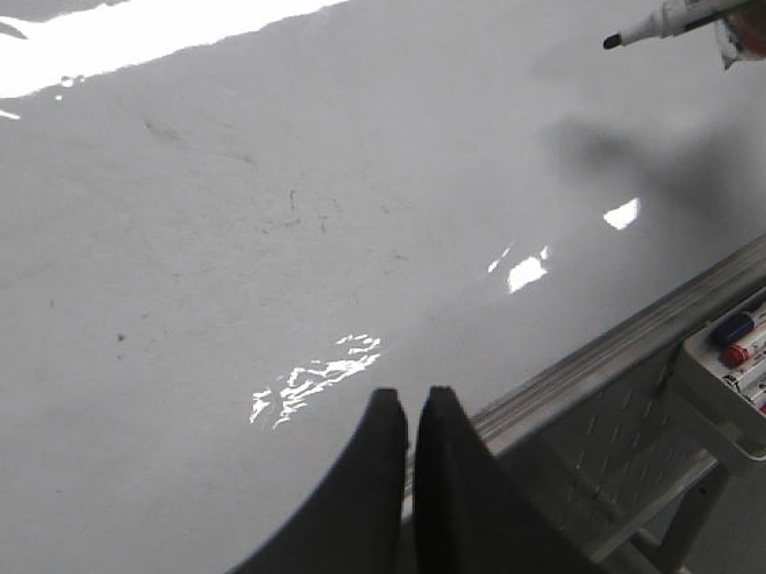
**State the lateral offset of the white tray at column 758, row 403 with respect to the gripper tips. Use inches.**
right 9.5 inches

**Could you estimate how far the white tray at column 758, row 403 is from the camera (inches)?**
18.4 inches

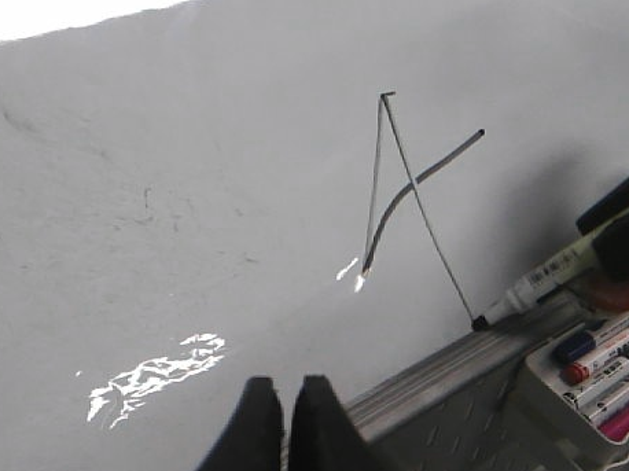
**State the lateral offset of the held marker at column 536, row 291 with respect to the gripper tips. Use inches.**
right 4.8 inches

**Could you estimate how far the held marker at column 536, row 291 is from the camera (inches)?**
12.8 inches

